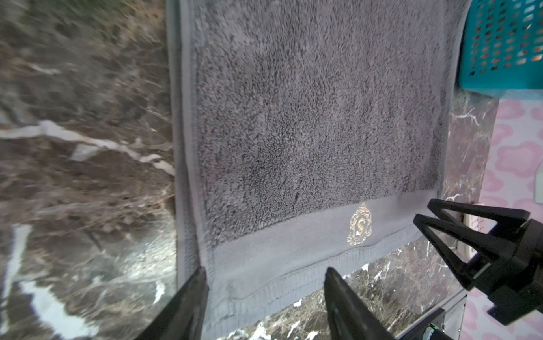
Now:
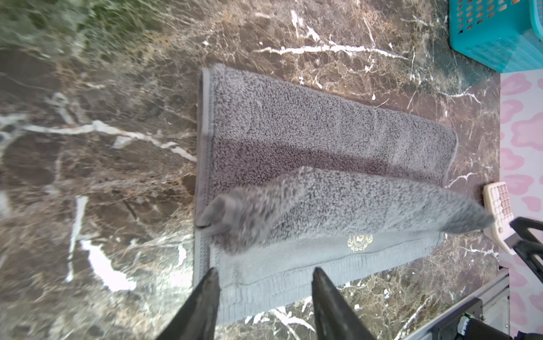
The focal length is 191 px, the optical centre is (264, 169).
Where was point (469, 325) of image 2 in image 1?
[433, 335]
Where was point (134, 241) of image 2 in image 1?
[98, 279]
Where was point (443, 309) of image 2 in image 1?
[413, 320]
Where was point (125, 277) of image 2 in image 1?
[84, 322]
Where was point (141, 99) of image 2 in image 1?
[114, 95]
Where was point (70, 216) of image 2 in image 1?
[4, 251]
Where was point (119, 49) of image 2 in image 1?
[83, 18]
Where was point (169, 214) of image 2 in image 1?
[146, 244]
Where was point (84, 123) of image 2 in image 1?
[27, 124]
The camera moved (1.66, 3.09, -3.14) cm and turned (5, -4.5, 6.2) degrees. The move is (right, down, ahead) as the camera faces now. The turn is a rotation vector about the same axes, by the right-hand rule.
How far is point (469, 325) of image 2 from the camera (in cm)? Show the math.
Same point in image 1: (433, 335)
Lens distortion: small, but non-square pixels can throw off triangulation
Depth by eye ~ 36.3 cm
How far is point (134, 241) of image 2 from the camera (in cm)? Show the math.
Same point in image 1: (98, 279)
Lens distortion: small, but non-square pixels can throw off triangulation
Depth by eye ~ 15.0 cm
